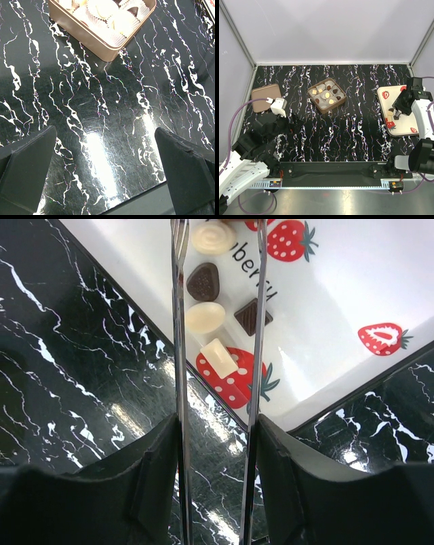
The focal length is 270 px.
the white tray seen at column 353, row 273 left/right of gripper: right
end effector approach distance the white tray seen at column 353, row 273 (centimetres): 13.7
